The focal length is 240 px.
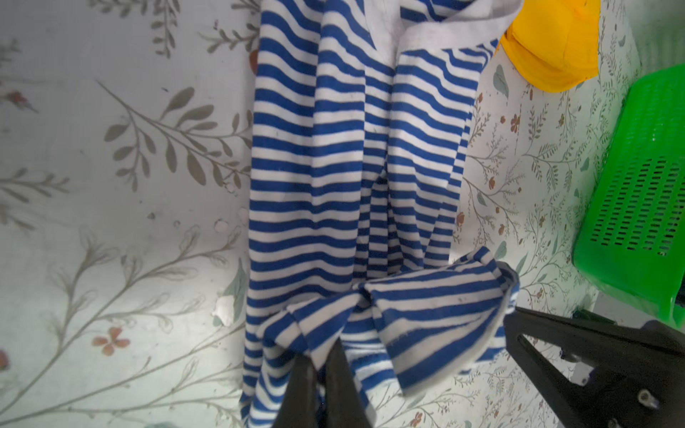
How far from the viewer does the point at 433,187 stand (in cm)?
16.3

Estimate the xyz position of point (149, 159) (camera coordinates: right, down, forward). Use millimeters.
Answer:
(-73, -21, 102)

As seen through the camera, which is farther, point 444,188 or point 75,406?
point 444,188

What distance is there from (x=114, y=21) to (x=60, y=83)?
0.095 ft

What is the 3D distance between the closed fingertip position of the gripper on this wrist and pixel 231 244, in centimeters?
6.5

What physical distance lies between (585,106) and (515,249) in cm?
20.3

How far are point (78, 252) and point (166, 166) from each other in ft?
0.149

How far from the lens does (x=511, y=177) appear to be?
24.6 centimetres

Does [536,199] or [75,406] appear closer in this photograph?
[75,406]

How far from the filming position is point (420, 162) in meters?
0.155

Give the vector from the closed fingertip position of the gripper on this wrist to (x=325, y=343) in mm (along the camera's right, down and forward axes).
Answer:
(1, -9, -12)

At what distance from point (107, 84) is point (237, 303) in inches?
4.17

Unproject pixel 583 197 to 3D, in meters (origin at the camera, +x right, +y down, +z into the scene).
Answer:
(0.386, -0.021, 0.354)

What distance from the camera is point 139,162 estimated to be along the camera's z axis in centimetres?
10.0

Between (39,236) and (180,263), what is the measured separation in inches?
1.89

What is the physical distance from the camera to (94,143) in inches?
3.65

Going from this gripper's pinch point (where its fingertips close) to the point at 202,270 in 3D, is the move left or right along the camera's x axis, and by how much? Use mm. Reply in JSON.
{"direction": "left", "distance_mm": 58}

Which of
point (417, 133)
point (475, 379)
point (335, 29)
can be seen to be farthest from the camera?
point (475, 379)

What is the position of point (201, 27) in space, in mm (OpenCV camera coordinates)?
(-52, -74, 103)

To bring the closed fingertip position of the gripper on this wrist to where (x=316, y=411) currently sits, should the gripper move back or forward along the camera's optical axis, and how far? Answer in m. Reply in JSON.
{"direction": "back", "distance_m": 0.036}

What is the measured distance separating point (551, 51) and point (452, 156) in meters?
0.163

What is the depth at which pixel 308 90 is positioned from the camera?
0.401 feet

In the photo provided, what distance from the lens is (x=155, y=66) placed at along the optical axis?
9.8 cm

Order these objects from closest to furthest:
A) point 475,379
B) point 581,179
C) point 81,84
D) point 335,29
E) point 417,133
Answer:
point 81,84 < point 335,29 < point 417,133 < point 475,379 < point 581,179

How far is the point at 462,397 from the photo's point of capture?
27.0 cm

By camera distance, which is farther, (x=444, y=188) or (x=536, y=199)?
(x=536, y=199)

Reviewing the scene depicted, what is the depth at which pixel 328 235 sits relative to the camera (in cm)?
13.2
